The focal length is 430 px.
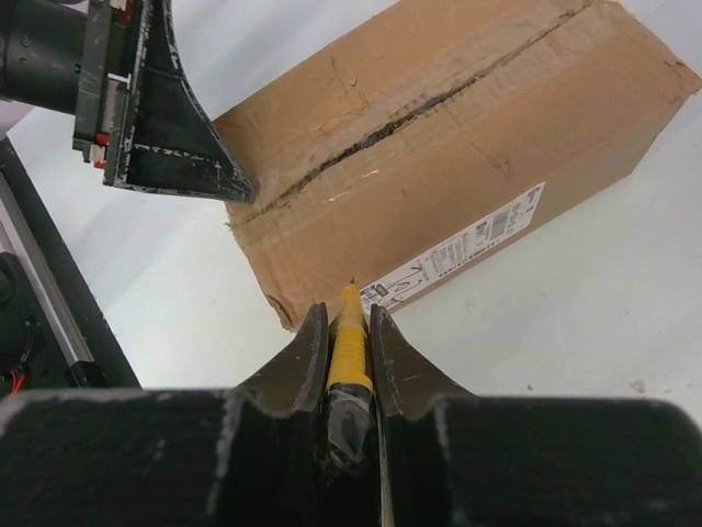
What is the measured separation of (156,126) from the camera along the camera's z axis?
0.752 ft

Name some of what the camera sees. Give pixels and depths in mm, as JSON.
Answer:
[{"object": "yellow knife", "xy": [349, 349], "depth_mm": 104}]

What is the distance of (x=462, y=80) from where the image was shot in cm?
25.3

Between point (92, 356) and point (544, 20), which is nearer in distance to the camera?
point (544, 20)

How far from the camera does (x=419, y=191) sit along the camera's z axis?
0.242 m

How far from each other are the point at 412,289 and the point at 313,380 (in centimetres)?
21.3

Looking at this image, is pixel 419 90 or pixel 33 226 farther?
pixel 33 226

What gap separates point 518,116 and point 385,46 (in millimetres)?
94

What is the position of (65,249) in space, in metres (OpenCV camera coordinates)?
(-0.295, -0.012, 0.437)

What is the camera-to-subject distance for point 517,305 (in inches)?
12.69

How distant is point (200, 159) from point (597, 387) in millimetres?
299

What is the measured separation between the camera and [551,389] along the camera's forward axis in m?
0.302

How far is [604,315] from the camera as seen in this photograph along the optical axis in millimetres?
306

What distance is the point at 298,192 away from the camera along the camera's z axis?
0.832 feet

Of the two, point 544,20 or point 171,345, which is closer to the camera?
point 544,20

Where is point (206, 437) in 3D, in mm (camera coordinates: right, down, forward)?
(-11, 14, 33)

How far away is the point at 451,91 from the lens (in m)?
0.252

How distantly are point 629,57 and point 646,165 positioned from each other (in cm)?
12.3
